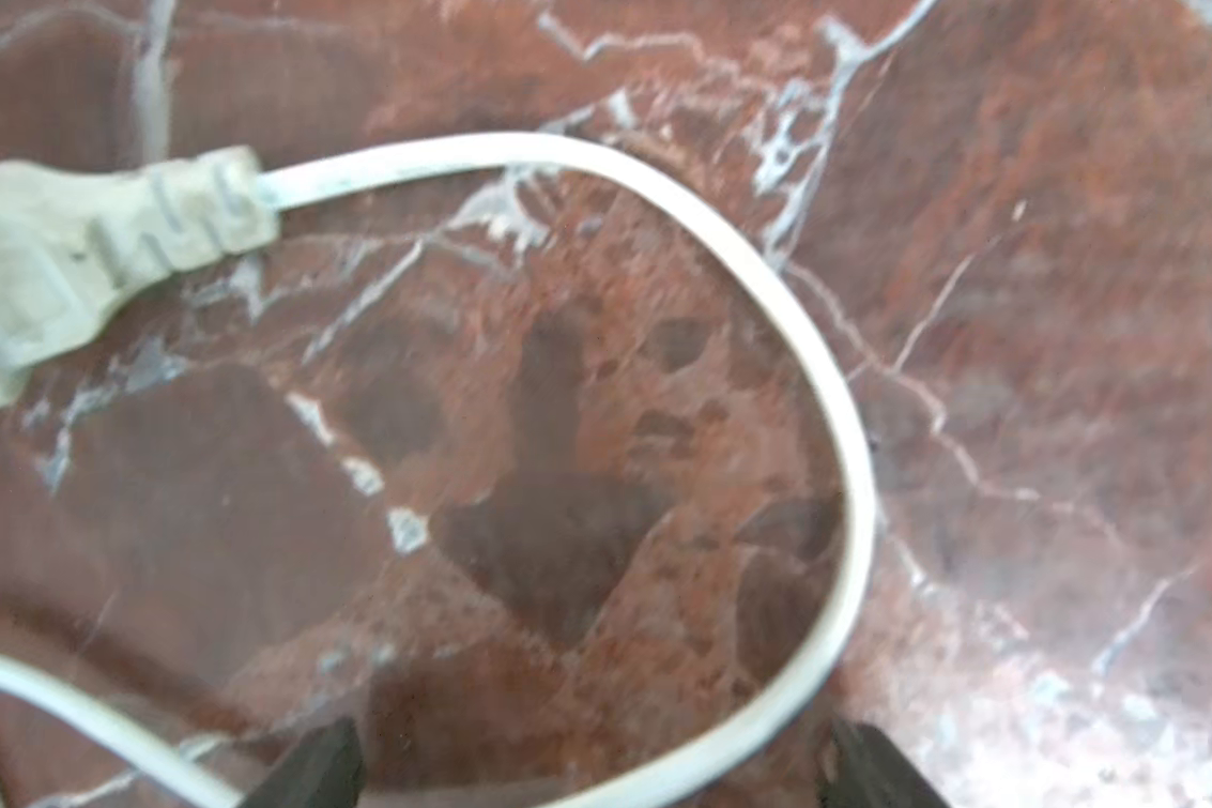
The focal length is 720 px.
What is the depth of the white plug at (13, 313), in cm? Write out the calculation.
Actual size ≈ 3.2 cm
Edge pixels: (11, 162), (15, 397)
Apparent size = sqrt((15 - 11)^2 + (397 - 162)^2) = 235 px
Depth = focal length * actual size / apparent size = 720 * 3.2 / 235 = 9.8 cm
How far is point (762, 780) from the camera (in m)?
0.10
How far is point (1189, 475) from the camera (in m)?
0.09
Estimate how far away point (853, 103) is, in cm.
9.4
